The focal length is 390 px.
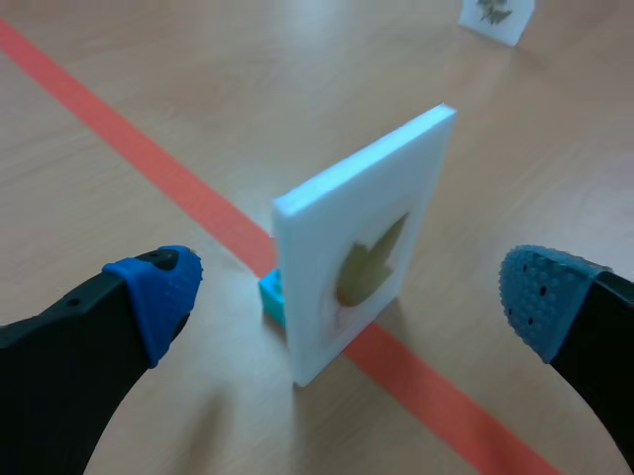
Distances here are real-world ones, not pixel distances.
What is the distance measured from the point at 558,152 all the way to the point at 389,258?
0.17 metres

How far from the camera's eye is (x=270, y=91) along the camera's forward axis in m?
0.25

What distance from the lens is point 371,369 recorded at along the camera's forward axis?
149 millimetres

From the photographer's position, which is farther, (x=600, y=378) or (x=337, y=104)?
(x=337, y=104)

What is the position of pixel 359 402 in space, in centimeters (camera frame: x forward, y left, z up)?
(14.1, -1.4, -5.7)

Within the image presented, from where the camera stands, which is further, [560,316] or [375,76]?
[375,76]

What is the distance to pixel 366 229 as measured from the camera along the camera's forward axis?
0.10 metres

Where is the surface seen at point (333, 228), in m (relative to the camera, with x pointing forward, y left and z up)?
(0.089, -0.003, 0.004)

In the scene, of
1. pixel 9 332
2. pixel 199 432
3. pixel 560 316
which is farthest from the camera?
pixel 199 432

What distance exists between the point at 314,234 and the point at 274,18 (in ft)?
0.95

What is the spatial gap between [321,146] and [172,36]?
16.0 centimetres

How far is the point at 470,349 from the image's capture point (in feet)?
0.51

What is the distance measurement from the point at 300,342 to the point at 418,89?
0.21m

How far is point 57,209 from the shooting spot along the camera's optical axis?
0.18m

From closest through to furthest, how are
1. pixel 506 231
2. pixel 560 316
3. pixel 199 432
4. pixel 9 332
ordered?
pixel 9 332, pixel 560 316, pixel 199 432, pixel 506 231

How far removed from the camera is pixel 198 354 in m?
0.15

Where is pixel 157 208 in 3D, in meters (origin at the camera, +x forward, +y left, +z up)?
(0.189, 0.079, 0.018)

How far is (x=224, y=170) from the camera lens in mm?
206

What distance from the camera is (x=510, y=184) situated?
212 mm

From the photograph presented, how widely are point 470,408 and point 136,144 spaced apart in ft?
0.68

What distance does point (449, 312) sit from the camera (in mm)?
165

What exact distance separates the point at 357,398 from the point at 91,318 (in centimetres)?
9.8

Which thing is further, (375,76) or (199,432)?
(375,76)
